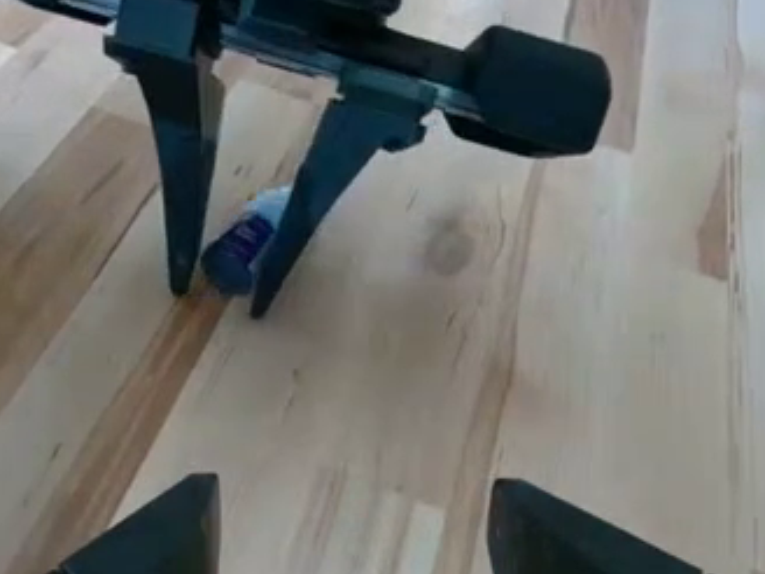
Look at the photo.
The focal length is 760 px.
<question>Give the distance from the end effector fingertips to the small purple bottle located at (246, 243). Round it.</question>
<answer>16 cm.</answer>
